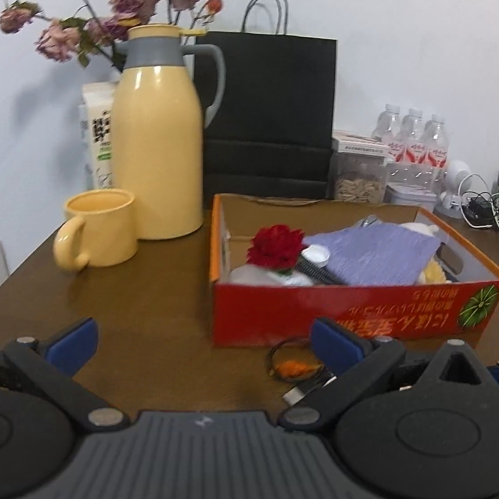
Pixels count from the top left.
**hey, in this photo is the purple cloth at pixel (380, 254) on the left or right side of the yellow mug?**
right

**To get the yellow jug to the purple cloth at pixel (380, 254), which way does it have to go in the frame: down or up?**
down

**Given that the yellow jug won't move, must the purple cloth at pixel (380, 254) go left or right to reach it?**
left

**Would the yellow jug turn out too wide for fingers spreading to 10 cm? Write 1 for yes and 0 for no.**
1

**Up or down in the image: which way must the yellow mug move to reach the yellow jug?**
up

